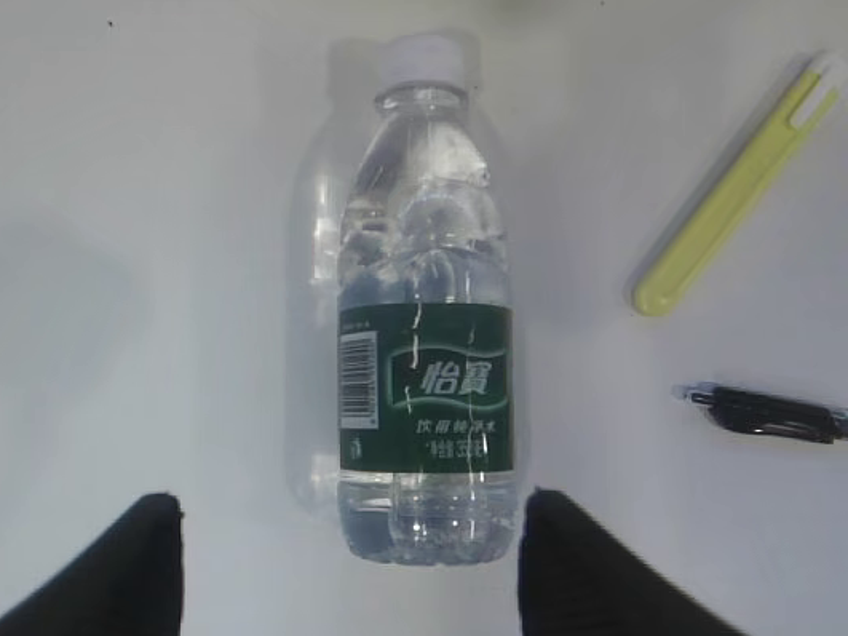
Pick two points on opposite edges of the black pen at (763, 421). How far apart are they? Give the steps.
Physical size ≈ 1.6 cm
Endpoints: (761, 436), (769, 395)
Apparent size = √((769 - 761)² + (436 - 395)²) = 42 px
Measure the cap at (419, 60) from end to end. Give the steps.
Physical size ≈ 2.9 cm
Endpoints: (380, 60), (463, 61)
Apparent size = √((463 - 380)² + (61 - 60)²) = 83 px
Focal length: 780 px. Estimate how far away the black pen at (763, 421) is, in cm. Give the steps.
Depth = focal length × physical size / apparent size = 780 × 1.6 / 42 = 29.7 cm
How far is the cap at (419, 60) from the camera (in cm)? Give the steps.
Depth = focal length × physical size / apparent size = 780 × 2.9 / 83 = 27.3 cm
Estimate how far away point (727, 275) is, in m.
0.313
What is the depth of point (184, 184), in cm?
30.4
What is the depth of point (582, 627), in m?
0.094
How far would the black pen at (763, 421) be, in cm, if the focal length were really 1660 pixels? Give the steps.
Depth = focal length × physical size / apparent size = 1660 × 1.6 / 42 = 63.2 cm
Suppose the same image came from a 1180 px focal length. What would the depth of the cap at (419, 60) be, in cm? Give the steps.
Depth = focal length × physical size / apparent size = 1180 × 2.9 / 83 = 41.2 cm
